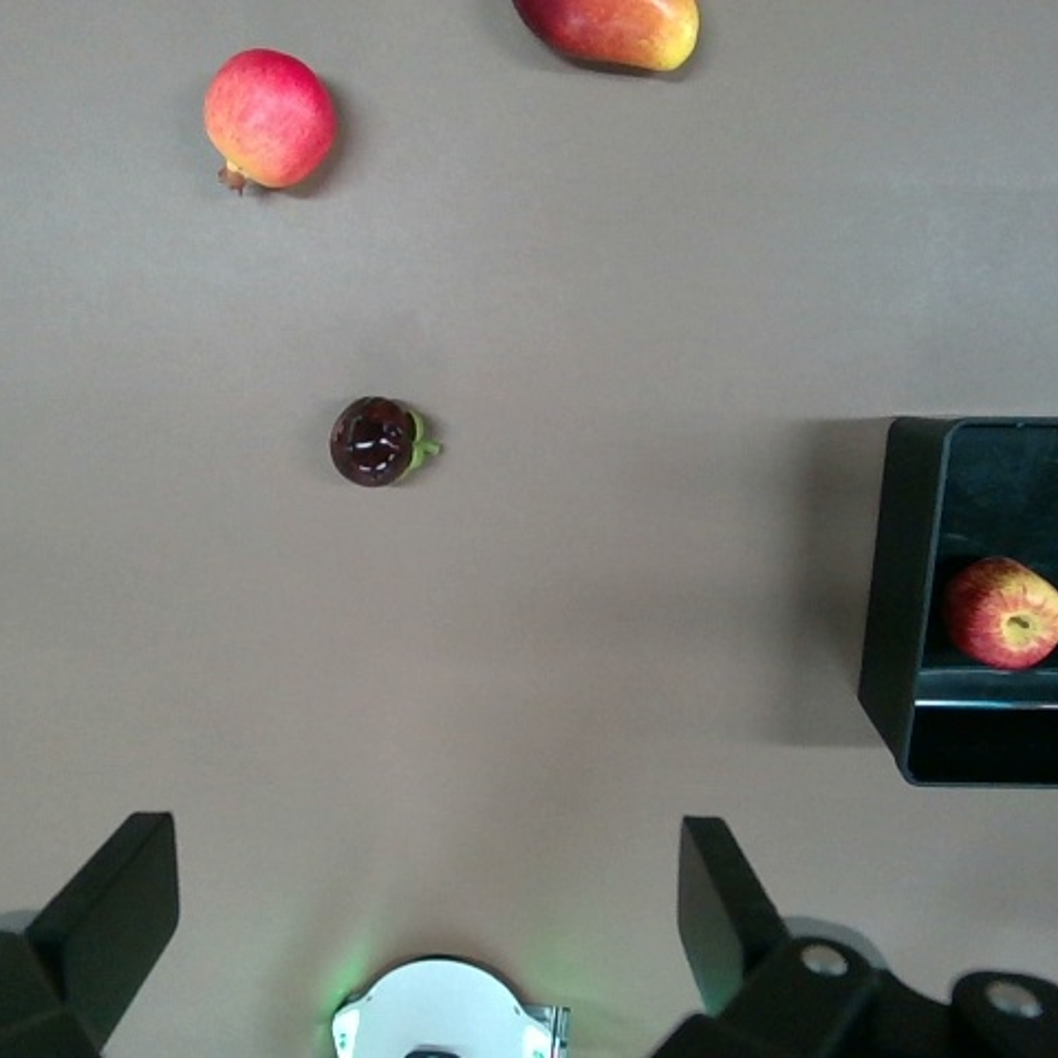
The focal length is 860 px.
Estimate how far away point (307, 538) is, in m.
0.644
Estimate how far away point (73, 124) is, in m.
0.581
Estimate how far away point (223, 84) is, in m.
0.511
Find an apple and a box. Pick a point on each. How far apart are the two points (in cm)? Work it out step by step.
Apple: pixel (1003, 613), depth ≈ 56.1 cm
Box: pixel (895, 578), depth ≈ 57.6 cm
Gap in the image plane ≈ 6.9 cm
Depth gap = 57.6 - 56.1 = 1.5 cm
Distance = √(gap in the image plane² + depth gap²) = √(6.9² + 1.5²) = 7.1 cm
